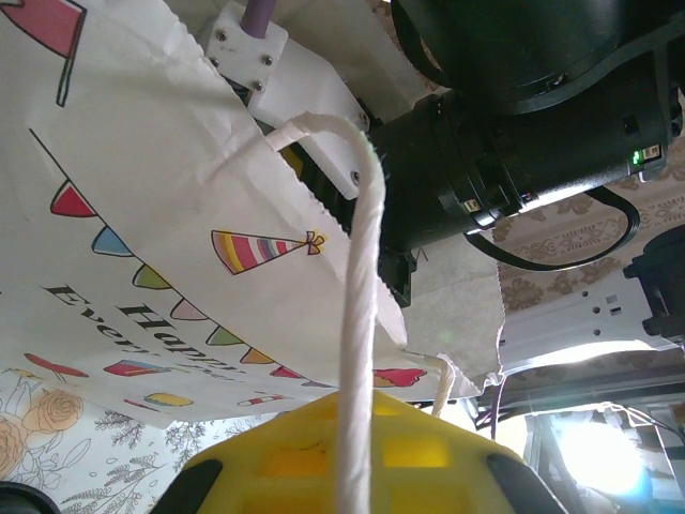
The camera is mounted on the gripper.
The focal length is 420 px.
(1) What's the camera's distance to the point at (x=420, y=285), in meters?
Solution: The camera is 0.223 meters from the point at (x=420, y=285).
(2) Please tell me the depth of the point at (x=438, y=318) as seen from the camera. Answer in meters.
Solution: The depth is 0.220 meters.
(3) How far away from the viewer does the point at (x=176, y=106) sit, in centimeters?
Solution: Its depth is about 8.0 centimeters.
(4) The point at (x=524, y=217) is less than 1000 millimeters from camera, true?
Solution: yes
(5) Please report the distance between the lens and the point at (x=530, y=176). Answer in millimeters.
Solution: About 145 millimeters from the camera.
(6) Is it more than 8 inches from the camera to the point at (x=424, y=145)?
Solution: no
